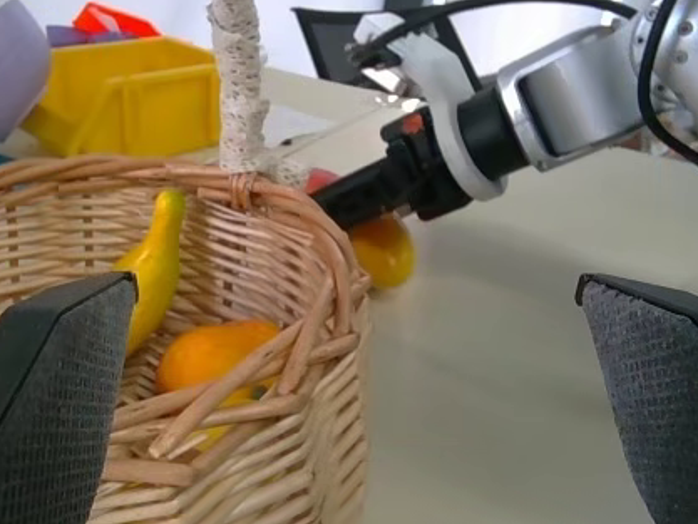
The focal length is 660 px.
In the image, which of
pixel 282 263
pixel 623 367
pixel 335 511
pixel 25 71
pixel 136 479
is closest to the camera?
pixel 623 367

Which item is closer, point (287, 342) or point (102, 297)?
point (102, 297)

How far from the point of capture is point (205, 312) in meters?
0.298

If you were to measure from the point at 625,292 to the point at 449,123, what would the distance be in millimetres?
258

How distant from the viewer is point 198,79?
1.848ft

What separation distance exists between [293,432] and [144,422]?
0.036 m

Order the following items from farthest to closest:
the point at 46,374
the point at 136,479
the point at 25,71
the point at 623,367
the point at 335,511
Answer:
the point at 25,71 > the point at 335,511 > the point at 136,479 > the point at 623,367 > the point at 46,374

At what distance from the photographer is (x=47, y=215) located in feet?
0.918

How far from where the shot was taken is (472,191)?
0.352 meters

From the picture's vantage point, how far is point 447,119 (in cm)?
34.3

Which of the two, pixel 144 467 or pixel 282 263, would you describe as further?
pixel 282 263

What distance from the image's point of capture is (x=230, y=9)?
225mm

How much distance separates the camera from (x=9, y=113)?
458mm

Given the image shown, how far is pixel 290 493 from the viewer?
0.161 m

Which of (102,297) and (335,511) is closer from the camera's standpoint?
(102,297)

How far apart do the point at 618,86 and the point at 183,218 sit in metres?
0.210

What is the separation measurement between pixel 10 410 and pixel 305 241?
191 mm

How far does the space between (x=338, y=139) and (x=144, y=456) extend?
0.548 meters

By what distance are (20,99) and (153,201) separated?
25.0cm

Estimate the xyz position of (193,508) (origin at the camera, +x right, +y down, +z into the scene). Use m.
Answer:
(-0.034, 0.054, 0.142)

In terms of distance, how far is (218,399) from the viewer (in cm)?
14.3

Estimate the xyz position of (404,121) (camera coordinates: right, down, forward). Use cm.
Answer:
(3.1, -8.1, 37.8)

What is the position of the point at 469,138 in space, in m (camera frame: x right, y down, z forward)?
(0.062, -0.064, 0.343)
